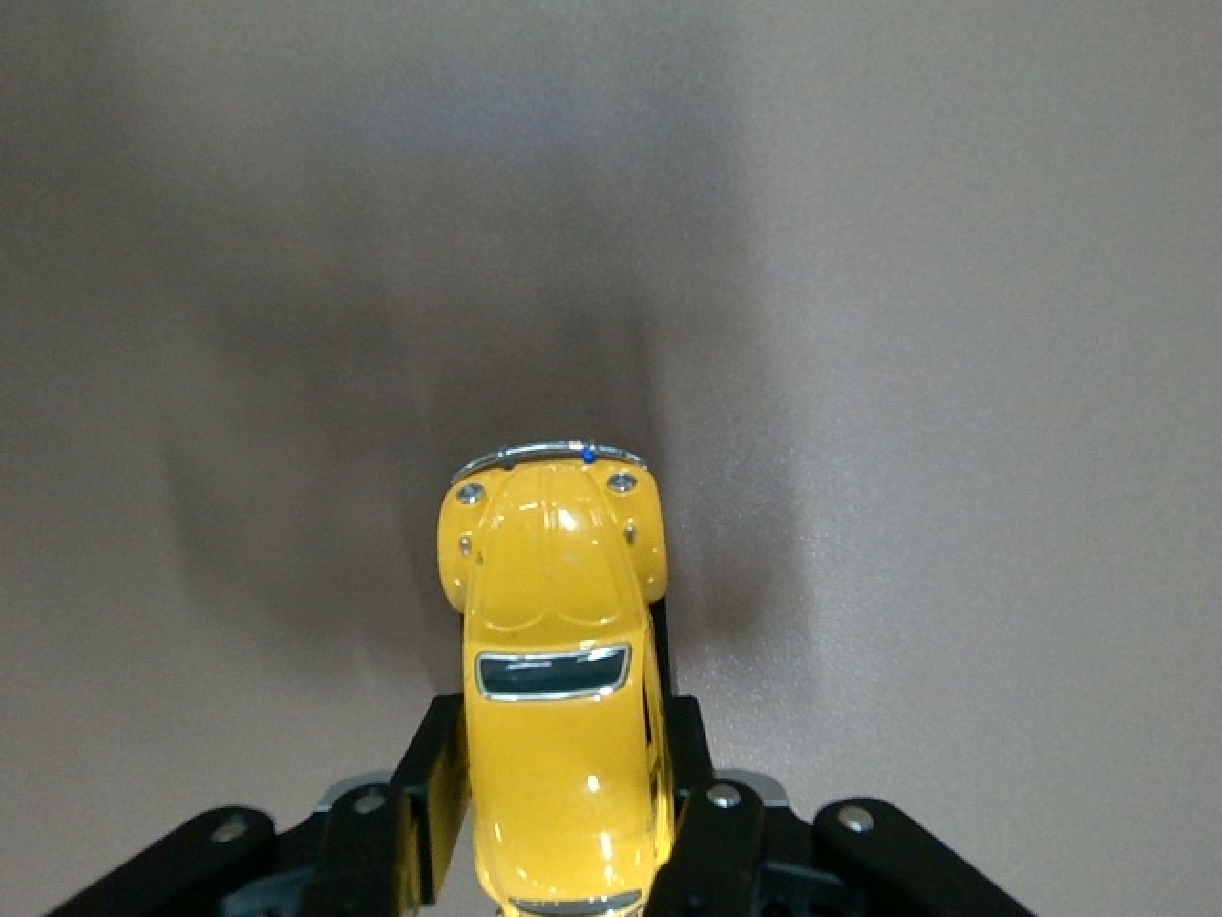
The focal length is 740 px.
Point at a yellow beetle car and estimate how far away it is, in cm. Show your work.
Pixel: (556, 660)
Edge pixels: (465, 682), (662, 677)
Apparent size = sqrt((662 - 465)**2 + (682 - 677)**2) = 197 px
Actual size ~ 3.5 cm
Distance from the camera = focal length * actual size / apparent size = 740 * 3.5 / 197 = 13.1 cm
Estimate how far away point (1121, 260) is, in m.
0.15
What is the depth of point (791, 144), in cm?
15.3
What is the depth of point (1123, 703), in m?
0.17
